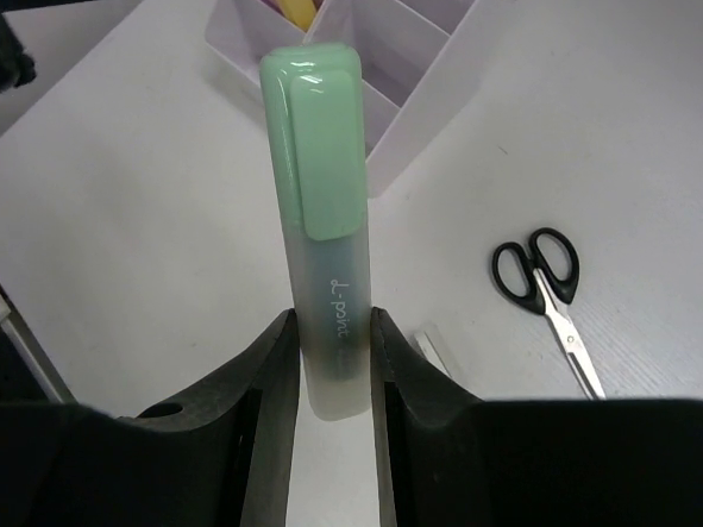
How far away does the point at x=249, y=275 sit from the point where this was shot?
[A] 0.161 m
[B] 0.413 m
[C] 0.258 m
[B] 0.413 m
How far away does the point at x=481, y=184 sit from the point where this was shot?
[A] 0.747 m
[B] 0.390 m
[B] 0.390 m
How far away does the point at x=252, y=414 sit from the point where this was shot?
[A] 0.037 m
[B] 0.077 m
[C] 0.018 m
[B] 0.077 m
